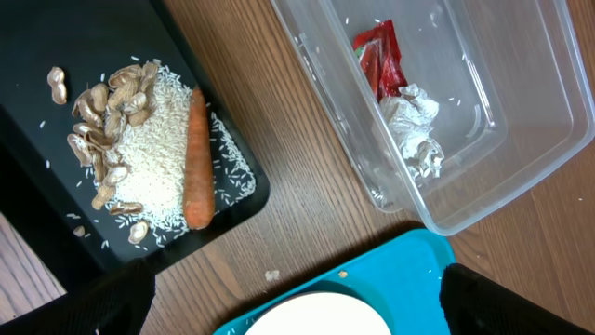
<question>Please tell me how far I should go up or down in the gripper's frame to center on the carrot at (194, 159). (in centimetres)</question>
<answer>Down 4 cm.</answer>
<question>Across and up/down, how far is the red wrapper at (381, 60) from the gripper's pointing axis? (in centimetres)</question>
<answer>Right 8 cm, then up 4 cm.</answer>
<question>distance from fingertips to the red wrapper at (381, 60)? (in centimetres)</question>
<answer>Approx. 25 cm.</answer>
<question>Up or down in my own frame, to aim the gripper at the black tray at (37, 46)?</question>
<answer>Up.</answer>
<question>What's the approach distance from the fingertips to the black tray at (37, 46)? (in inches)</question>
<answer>Approx. 8 in.</answer>
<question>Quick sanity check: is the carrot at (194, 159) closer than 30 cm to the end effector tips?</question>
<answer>Yes.</answer>
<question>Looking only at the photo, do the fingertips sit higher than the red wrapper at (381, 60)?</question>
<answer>No.</answer>
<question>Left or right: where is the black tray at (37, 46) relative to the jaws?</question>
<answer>Left.</answer>
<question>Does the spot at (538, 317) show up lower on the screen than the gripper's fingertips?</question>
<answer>Yes.</answer>
